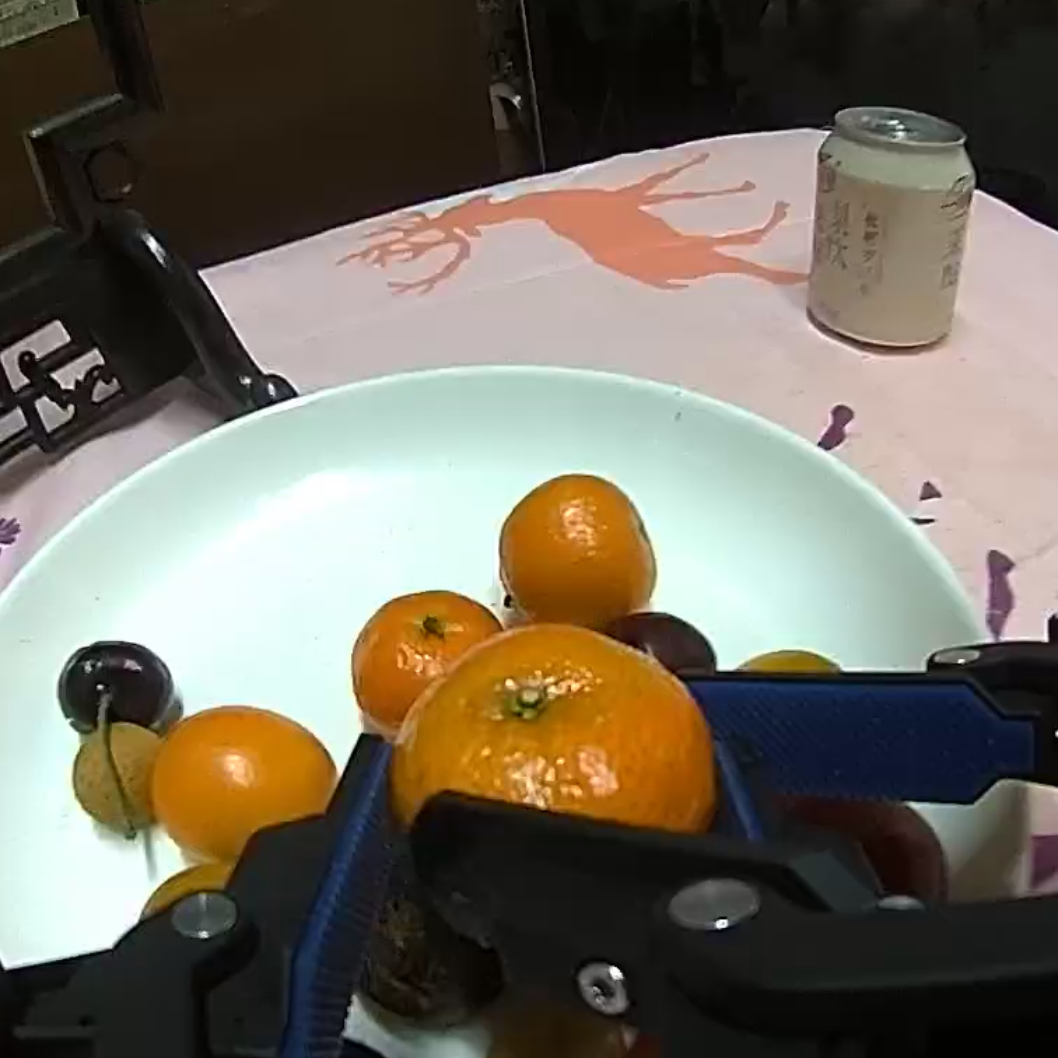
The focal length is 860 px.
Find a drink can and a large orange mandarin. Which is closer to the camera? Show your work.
Drink can: pixel (894, 192), depth ≈ 28.7 cm
Large orange mandarin: pixel (552, 717), depth ≈ 10.8 cm
Depths: 10.8 < 28.7
Answer: large orange mandarin
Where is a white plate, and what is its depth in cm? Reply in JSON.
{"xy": [249, 552], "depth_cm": 24.8}
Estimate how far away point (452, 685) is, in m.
0.116
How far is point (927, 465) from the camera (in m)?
0.273
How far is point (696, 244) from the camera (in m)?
0.415
